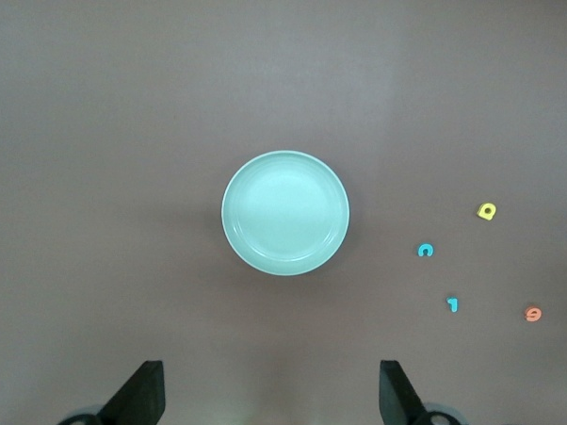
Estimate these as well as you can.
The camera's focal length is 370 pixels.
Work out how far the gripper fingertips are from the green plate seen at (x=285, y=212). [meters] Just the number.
0.433
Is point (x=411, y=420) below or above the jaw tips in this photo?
below
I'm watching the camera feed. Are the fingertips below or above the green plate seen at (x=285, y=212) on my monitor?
below
